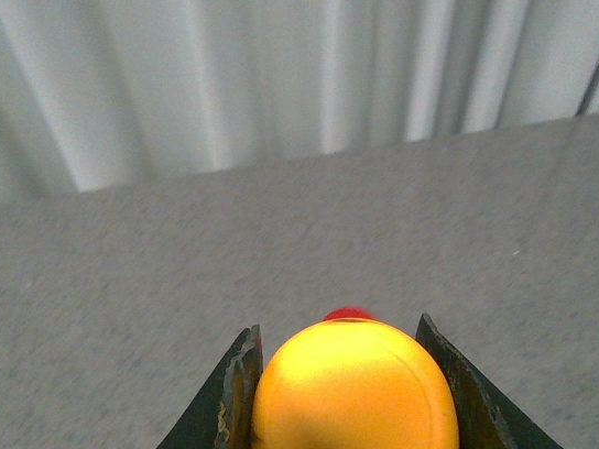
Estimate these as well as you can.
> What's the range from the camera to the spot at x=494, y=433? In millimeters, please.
65
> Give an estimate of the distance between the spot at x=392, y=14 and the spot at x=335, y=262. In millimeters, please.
292
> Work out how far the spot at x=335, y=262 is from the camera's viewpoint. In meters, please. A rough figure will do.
0.40
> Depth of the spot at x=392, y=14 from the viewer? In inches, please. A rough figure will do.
20
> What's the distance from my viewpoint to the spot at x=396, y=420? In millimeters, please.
73
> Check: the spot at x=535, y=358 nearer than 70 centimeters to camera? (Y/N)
Y
